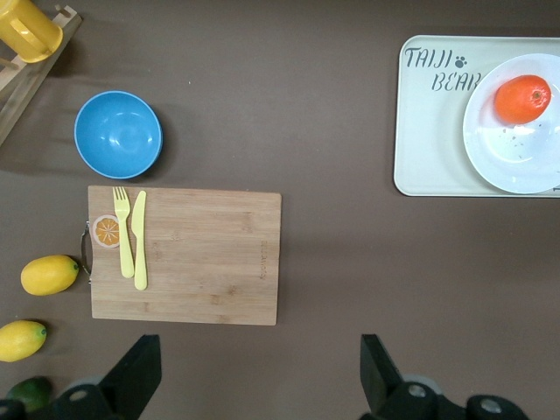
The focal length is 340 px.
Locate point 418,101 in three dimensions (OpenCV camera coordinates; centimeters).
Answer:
(23.3, -19.3, 57.8)

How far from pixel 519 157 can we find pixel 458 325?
0.320m

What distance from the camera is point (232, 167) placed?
1.928 ft

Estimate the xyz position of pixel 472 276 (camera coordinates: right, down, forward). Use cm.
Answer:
(34.6, 11.5, 61.3)

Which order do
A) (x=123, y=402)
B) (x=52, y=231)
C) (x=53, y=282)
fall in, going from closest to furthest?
(x=123, y=402) < (x=53, y=282) < (x=52, y=231)

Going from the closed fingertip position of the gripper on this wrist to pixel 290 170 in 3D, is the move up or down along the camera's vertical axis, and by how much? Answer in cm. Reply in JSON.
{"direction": "up", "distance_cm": 13.8}

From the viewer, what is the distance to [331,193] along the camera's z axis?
0.595 m

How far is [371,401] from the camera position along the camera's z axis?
131 millimetres

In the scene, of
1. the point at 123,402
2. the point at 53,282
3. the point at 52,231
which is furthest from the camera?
the point at 52,231

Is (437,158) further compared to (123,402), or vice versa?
(437,158)

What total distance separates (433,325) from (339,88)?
18.13 inches

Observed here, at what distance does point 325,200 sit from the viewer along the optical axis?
1.955ft

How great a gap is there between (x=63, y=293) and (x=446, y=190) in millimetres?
711

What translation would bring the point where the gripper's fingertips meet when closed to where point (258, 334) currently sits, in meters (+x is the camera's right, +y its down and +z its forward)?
(-0.034, 0.160, 0.457)

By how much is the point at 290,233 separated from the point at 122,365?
48.5cm

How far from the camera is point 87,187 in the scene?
57.6 centimetres

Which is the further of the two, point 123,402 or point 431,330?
point 431,330

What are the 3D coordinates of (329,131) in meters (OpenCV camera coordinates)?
(0.080, -0.141, 0.583)

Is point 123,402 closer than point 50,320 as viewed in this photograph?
Yes

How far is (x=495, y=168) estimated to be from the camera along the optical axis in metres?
0.589

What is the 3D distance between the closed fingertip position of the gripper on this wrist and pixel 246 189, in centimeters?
44.4

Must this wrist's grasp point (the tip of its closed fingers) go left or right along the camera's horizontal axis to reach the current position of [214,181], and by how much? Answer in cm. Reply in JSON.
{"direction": "left", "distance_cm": 10.8}

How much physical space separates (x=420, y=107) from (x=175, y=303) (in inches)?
21.55

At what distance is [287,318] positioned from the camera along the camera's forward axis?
619 millimetres

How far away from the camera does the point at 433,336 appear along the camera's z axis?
0.625 meters

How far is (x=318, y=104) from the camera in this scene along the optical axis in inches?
22.73

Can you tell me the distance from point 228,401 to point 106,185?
456 millimetres
